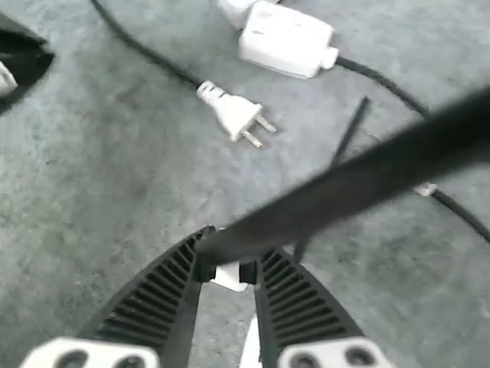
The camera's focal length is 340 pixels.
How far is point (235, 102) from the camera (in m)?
0.206
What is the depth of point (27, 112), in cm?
22.2
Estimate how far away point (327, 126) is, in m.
0.214
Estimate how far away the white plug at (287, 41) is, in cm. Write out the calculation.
Real size ≈ 5.7 cm
Opposite edges: (245, 27), (336, 57)
Apparent size = √((336 - 245)² + (57 - 27)²) = 96 px
Distance = focal length · real size / apparent size = 340 · 5.7 / 96 = 20.2 cm
